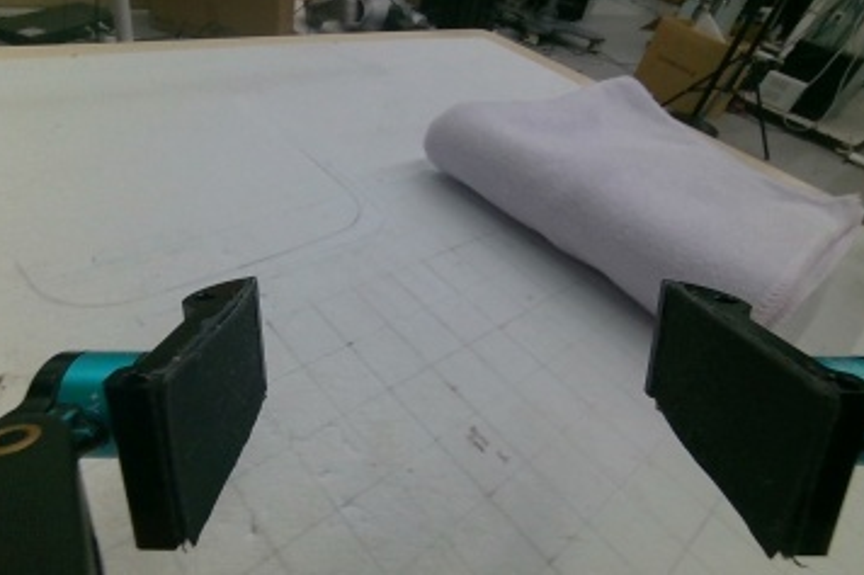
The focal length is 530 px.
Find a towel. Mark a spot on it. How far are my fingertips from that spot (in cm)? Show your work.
Where the fingertips would meet: at (450, 318), depth ~ 11.4 cm
Towel: at (646, 202), depth ~ 23.0 cm
Ahead = object depth - fingertip depth = 23.0 - 11.4 = 11.6 cm
Right of the fingertips ~ 9.6 cm
Down from the fingertips ~ -4.3 cm
Total distance = sqrt(ahead**2 + right**2 + down**2) = sqrt(11.6**2 + 9.6**2 + (-4.3)**2) = 15.7 cm
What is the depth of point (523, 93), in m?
0.448
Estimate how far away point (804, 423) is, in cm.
6.4
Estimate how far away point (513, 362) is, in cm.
20.3
